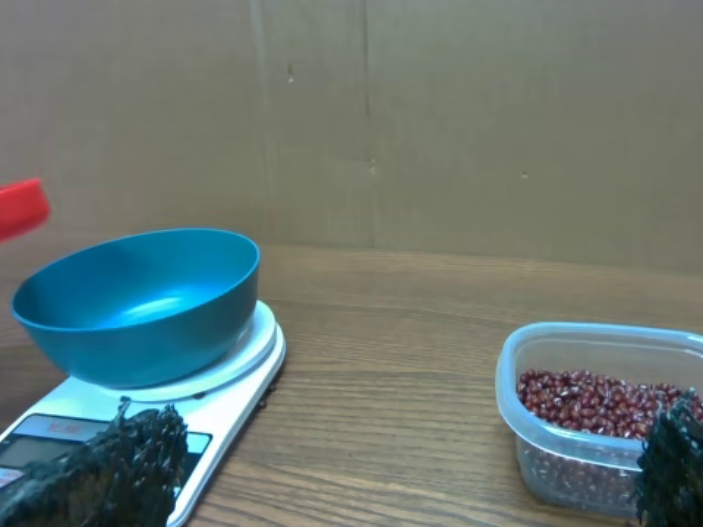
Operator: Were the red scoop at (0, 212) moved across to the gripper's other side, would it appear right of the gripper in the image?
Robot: yes
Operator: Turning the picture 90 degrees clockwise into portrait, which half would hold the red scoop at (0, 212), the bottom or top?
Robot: top
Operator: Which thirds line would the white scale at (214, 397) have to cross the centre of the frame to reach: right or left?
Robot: right
